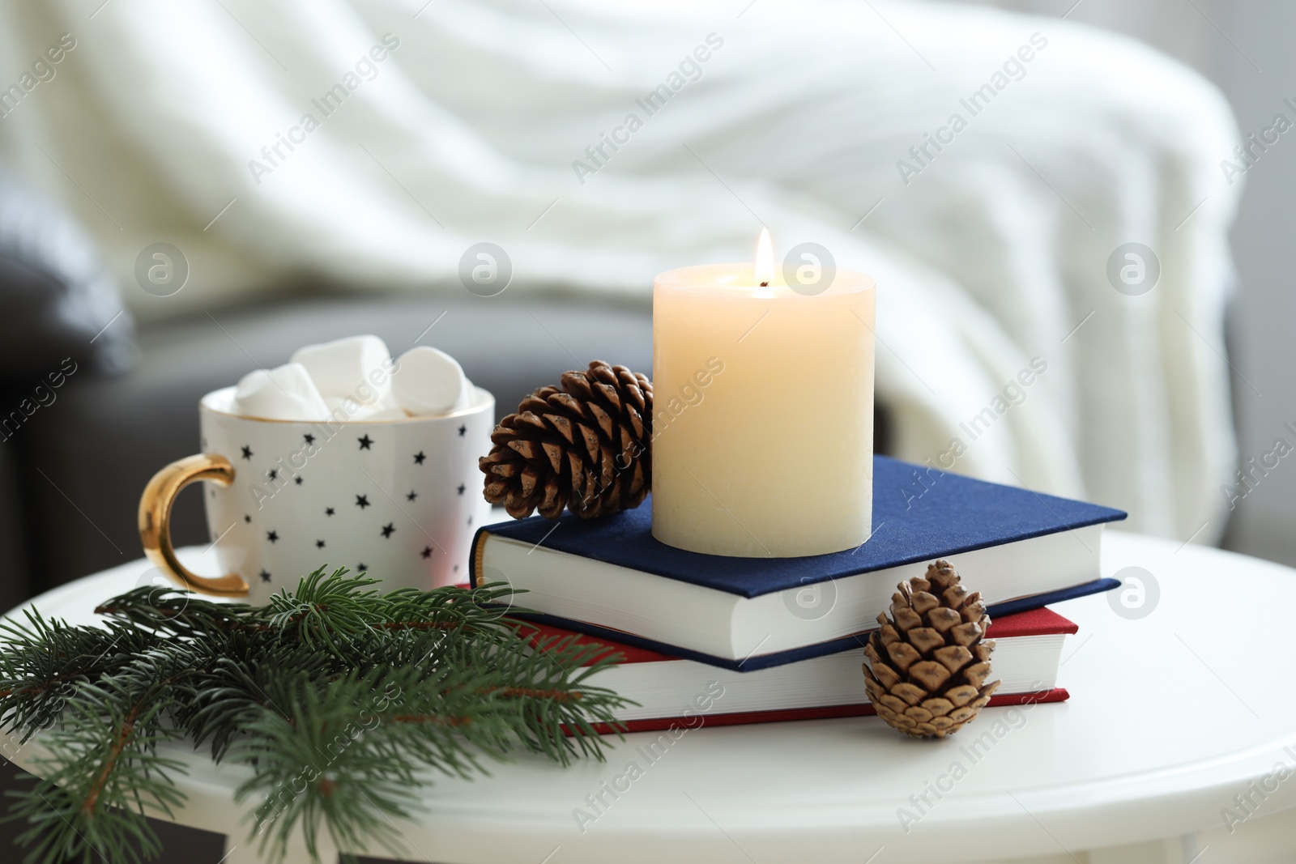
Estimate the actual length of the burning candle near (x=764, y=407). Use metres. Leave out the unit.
0.098

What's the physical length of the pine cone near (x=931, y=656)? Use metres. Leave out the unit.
0.051

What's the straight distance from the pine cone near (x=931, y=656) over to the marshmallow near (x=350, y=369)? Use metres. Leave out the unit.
0.263

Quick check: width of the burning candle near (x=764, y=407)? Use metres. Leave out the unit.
0.067

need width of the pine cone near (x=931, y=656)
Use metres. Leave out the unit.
0.036

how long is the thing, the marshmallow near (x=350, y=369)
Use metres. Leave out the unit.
0.038

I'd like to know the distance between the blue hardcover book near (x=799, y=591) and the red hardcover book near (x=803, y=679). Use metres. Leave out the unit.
0.034

